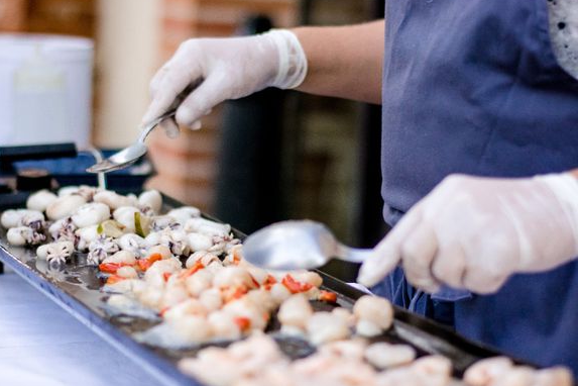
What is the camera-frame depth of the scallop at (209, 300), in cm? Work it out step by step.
Edge pixels: (205, 290), (220, 308)
True size across the line of sight ≈ 2.4 cm
Size in pixels = √((220 − 205)² + (308 − 290)²) = 23 px
Focal length ≈ 1680 px
Distance from the camera = focal length × true size ÷ size in pixels = 1680 × 2.4 ÷ 23 = 175.3 cm
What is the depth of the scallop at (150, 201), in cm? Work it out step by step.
Edge pixels: (137, 201), (162, 201)
True size across the line of sight ≈ 3.1 cm
Size in pixels = 162 − 137 = 25 px
Distance from the camera = focal length × true size ÷ size in pixels = 1680 × 3.1 ÷ 25 = 208.3 cm
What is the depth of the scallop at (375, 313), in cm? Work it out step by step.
Edge pixels: (373, 295), (373, 337)
True size across the line of sight ≈ 4.2 cm
Size in pixels = 337 − 295 = 42 px
Distance from the camera = focal length × true size ÷ size in pixels = 1680 × 4.2 ÷ 42 = 168.0 cm
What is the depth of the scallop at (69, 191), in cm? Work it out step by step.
Edge pixels: (57, 193), (78, 187)
True size across the line of sight ≈ 2.7 cm
Size in pixels = √((78 − 57)² + (193 − 187)²) = 22 px
Distance from the camera = focal length × true size ÷ size in pixels = 1680 × 2.7 ÷ 22 = 206.2 cm
